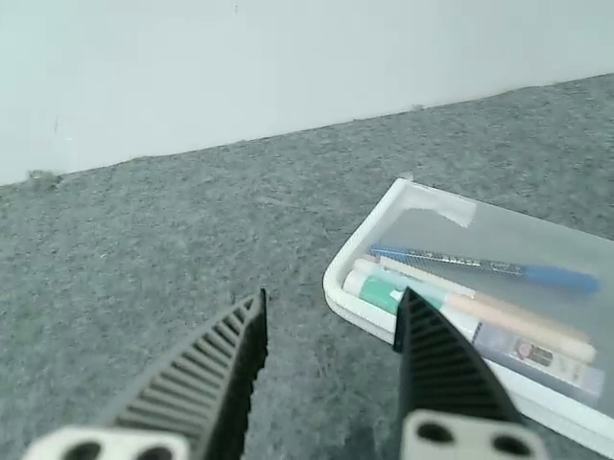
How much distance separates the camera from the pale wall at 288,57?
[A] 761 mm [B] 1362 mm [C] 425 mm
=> [C] 425 mm
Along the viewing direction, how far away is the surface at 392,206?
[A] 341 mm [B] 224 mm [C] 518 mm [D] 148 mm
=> [A] 341 mm
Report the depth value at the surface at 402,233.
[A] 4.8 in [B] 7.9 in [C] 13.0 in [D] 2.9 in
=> [C] 13.0 in
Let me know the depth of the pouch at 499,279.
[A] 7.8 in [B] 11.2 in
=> [B] 11.2 in
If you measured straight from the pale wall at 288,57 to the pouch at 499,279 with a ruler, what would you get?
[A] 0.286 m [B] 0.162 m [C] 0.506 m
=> [A] 0.286 m
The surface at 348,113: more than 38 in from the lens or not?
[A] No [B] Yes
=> [A] No
